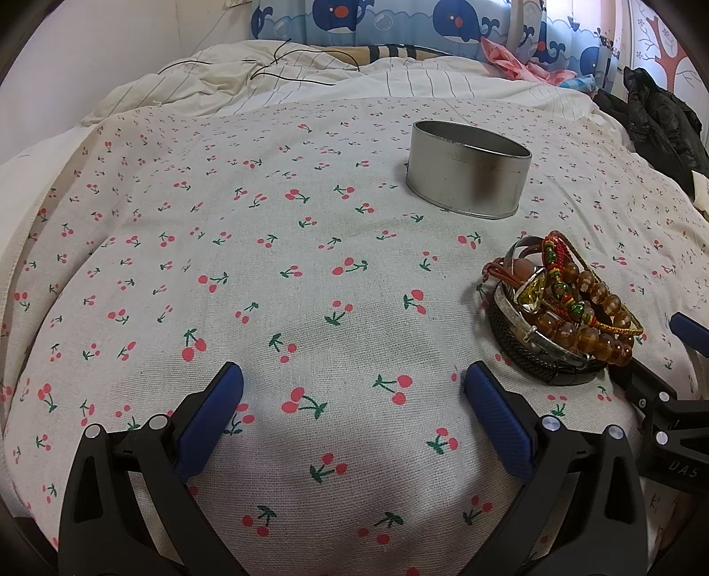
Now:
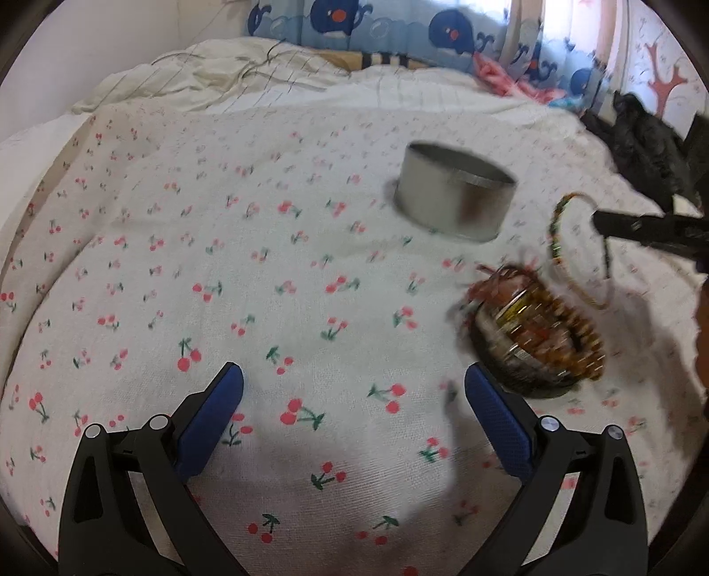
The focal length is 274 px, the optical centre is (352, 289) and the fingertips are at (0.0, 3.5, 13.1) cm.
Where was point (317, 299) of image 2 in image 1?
[323, 283]
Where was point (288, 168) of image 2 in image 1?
[296, 158]
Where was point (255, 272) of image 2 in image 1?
[261, 260]
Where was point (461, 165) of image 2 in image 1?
[468, 140]
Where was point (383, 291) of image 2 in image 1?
[393, 271]
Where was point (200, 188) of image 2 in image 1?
[209, 185]
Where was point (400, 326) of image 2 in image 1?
[410, 309]
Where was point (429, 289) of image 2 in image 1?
[442, 269]
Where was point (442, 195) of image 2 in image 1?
[452, 172]
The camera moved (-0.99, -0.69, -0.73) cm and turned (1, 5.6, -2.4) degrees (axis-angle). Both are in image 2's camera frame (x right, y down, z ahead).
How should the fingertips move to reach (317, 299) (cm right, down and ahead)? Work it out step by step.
In image 1: (323, 283)
Lens distortion: small
Without the rotation = (323, 283) rotated by (-1, -5.6, 2.4) degrees = (296, 286)
Disparity in x = 296 − 317 = -21 px
Pixels from centre = 296 − 352 = -56 px
Depth = (focal length × move right − pixels from centre × move ahead) / disparity = (274 × (-0.99) − (-56) × (-0.73)) / (-21) = (-271.26 − 40.88) / (-21) = -312.14 / (-21) = 14.9 cm
Right of the camera = (x − centre x) × depth / focal length = (317 − 352) × 14.9 / 274 = -1.9 cm
Down from the camera = (y − centre y) × depth / focal length = (299 − 289) × 14.9 / 274 = 0.5 cm
From the fingertips = (right, down, depth) − fingertips = (-1.9, 0.5, 14.9) − (0.0, 3.5, 13.1) = (-1.9, -3.0, 1.8) cm
Between the fingers? no
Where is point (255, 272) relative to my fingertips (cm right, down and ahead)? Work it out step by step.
In image 1: (261, 260)
Lens distortion: small
Without the rotation = (261, 260) rotated by (-1, -5.6, 2.4) degrees = (232, 259)
Disparity in x = 232 − 255 = -23 px
Pixels from centre = 232 − 352 = -120 px
Depth = (focal length × move right − pixels from centre × move ahead) / disparity = (274 × (-0.99) − (-120) × (-0.73)) / (-23) = (-271.26 − 87.6) / (-23) = -358.86 / (-23) = 15.6 cm
Right of the camera ≈ -5.8 cm
Down from the camera ≈ -1.0 cm
From the fingertips = (right, down, depth) − fingertips = (-5.8, -1.0, 15.6) − (0.0, 3.5, 13.1) = (-5.8, -4.5, 2.5) cm
Between the fingers? no
